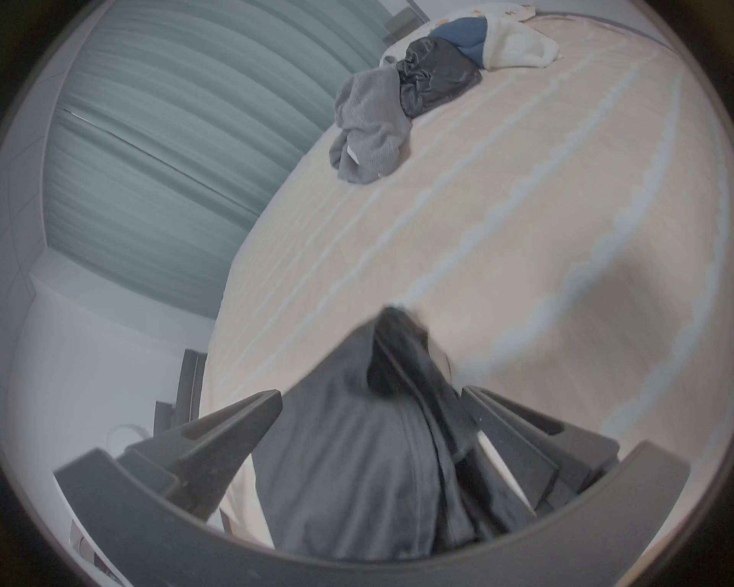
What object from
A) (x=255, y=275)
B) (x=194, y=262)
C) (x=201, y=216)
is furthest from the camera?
(x=194, y=262)

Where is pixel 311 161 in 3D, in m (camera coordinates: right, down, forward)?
(-0.223, -0.531, 0.694)

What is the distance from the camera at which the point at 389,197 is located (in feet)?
0.737

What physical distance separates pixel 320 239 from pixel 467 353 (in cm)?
27.4

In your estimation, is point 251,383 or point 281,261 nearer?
point 251,383

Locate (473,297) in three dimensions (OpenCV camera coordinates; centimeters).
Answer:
(7.2, 0.2, 12.4)

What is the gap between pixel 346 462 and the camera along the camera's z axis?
4.97 inches

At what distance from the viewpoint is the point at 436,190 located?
0.584 feet

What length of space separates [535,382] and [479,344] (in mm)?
40

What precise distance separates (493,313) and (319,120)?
146.7cm

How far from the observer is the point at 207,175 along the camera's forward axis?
101.4cm

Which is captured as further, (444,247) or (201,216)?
(201,216)

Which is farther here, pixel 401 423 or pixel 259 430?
pixel 401 423

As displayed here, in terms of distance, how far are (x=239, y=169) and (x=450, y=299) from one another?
5.143 feet

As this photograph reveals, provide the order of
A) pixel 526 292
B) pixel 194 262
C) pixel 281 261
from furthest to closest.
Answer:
1. pixel 194 262
2. pixel 281 261
3. pixel 526 292

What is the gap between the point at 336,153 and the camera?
350mm

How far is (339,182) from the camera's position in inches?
14.13

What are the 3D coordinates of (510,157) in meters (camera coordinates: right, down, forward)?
(0.128, -0.121, 0.130)

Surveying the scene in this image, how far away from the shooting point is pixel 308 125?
997 mm

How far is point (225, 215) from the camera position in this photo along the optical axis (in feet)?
4.166

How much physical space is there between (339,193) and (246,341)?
37.6cm

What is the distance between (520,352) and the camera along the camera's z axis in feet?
0.304

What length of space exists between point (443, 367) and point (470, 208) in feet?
0.414
